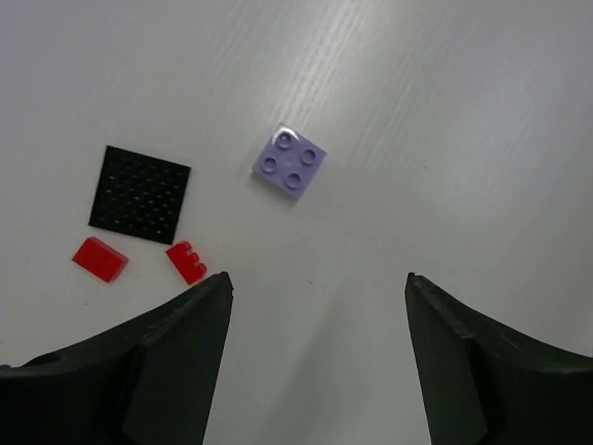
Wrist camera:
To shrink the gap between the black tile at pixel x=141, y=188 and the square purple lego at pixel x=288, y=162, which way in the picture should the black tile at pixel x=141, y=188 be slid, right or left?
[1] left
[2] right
2

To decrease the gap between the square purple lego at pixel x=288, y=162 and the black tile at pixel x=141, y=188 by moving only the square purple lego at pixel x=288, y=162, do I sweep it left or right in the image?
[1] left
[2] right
1

